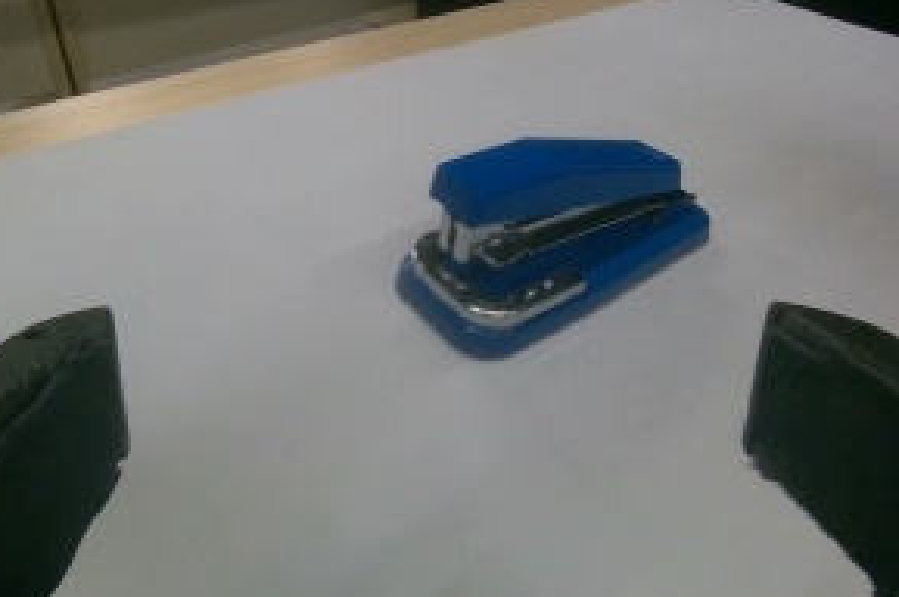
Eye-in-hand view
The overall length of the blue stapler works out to 11.7 centimetres.
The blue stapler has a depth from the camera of 24.8 centimetres.
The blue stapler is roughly 6.8 centimetres across.
